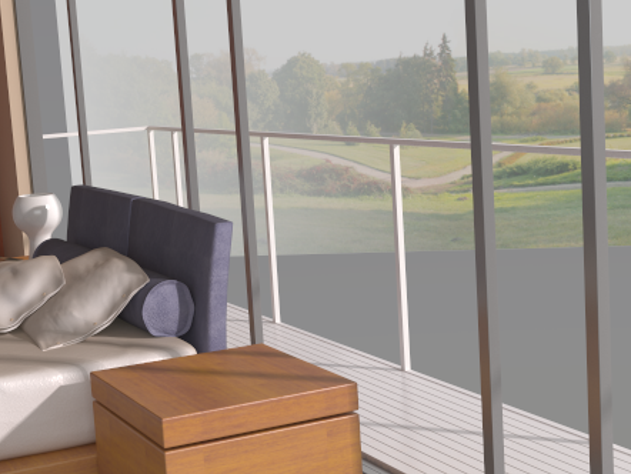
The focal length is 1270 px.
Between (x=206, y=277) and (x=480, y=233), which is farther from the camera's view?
(x=206, y=277)

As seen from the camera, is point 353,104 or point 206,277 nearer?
point 206,277

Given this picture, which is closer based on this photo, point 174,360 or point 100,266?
point 174,360

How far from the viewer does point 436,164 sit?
2423 centimetres

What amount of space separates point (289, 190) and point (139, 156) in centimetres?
317

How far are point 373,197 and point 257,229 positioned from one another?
2.43 meters

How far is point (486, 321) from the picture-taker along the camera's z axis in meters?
3.47

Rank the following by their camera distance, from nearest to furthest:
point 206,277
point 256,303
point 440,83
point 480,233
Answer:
point 480,233 → point 206,277 → point 256,303 → point 440,83

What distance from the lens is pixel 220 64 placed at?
2489cm

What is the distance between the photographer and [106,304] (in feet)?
13.7

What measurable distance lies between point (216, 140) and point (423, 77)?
14.1ft

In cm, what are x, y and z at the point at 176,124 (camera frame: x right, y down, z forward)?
(-278, -223, 2527)

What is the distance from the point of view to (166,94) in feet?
82.8

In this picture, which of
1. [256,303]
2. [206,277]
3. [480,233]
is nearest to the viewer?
[480,233]

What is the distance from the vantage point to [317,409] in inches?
133

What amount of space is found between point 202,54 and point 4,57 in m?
17.4

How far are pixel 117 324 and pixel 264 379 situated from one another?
1.03 m

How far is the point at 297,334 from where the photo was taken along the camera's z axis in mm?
6367

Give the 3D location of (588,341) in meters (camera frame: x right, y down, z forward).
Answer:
(0.68, 0.26, 3.13)

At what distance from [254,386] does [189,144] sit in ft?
6.95

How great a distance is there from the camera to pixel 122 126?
25.5 meters

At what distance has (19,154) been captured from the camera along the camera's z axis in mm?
7763

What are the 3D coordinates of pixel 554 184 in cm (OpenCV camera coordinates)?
(448, -97, 2380)
